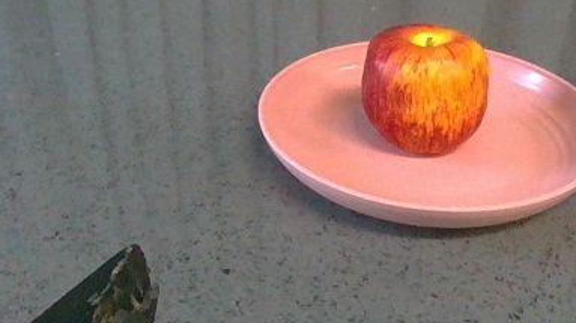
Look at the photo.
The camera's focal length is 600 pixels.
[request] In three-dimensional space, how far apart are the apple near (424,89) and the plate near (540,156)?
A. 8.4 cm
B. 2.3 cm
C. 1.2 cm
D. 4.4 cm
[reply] A. 8.4 cm
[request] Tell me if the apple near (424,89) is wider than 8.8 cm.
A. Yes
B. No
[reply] B. No
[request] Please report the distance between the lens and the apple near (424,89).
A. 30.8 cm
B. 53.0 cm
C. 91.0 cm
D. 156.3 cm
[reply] A. 30.8 cm
